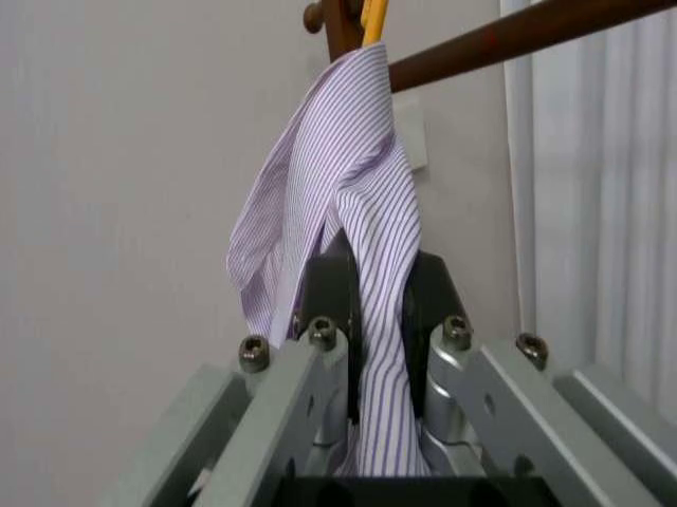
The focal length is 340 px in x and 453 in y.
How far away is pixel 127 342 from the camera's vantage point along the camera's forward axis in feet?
1.488

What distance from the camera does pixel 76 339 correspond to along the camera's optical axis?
1.410 feet

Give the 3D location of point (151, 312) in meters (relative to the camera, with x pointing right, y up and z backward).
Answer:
(-0.250, -0.058, -0.463)

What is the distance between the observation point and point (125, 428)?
0.463 metres

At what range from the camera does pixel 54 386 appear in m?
0.424

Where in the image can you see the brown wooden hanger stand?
(496, 36)

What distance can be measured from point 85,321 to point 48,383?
70 millimetres

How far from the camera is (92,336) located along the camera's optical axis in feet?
1.432

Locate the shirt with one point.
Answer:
(349, 180)

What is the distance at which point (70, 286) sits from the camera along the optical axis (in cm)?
42.3

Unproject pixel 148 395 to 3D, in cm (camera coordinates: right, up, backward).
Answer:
(-25.9, -14.6, -47.0)

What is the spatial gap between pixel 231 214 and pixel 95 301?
0.190 meters

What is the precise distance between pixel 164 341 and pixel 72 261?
0.437 feet

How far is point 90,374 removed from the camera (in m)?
0.439

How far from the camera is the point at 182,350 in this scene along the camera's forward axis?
0.482 meters

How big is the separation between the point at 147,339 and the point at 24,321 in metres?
0.133
